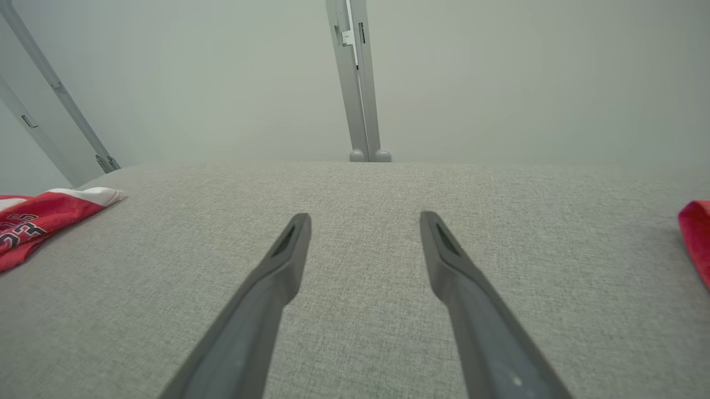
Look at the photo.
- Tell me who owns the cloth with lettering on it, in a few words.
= Can't tell from the photo.
- distance from camera to pixel (450, 110), in cm? Just the number.
= 55.9
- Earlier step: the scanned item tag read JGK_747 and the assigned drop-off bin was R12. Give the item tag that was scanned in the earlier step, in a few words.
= The tag was JGK_747.
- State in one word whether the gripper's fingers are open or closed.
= Open
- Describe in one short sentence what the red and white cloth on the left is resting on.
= The red and white cloth is resting on a grey, fabric-like surface.
- The grey post at (358, 83): less than 100 cm from camera? Answer yes or no.
= yes
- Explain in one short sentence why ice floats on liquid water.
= Ice floats because it is less dense than liquid water.
